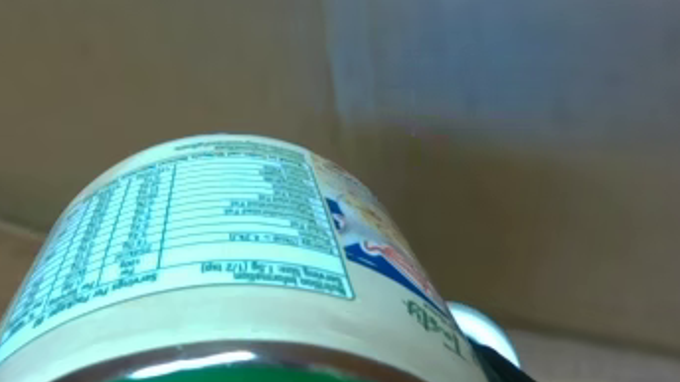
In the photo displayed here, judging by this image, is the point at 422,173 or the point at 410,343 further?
the point at 422,173

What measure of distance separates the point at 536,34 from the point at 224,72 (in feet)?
0.37

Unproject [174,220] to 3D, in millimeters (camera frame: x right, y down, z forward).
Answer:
(-22, 4, 84)

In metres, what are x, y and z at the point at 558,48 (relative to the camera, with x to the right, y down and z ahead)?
(0.063, -0.042, 0.197)

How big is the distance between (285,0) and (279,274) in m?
0.15

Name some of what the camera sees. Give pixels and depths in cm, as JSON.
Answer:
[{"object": "round jar", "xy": [214, 266], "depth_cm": 7.5}]

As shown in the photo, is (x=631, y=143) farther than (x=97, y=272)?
Yes

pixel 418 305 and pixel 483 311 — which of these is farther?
pixel 483 311

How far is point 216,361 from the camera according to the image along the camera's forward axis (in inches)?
2.50

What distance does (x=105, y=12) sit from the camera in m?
0.23

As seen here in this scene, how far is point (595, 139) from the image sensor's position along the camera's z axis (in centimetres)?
22.2

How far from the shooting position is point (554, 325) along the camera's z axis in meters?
0.31

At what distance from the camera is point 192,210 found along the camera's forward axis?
0.09 metres

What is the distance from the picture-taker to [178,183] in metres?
0.09

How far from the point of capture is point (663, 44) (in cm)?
18.8

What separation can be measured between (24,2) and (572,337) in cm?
27.9

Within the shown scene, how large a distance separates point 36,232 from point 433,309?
36.8cm

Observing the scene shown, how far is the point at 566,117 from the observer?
21.7cm
